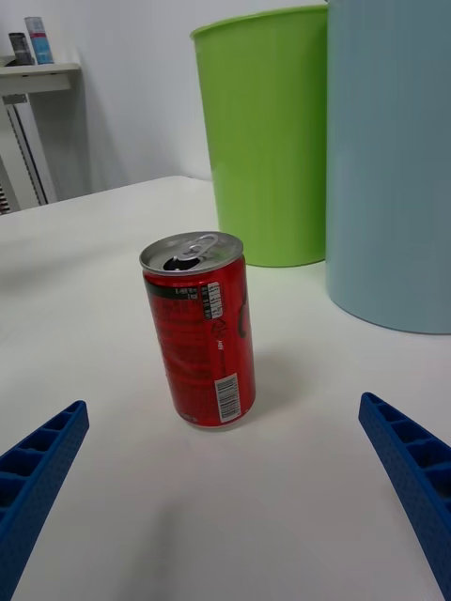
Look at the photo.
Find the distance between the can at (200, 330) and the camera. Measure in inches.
around 7.0 inches
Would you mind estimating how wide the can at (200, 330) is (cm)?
around 4.9 centimeters
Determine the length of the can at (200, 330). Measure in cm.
around 11.0 centimeters
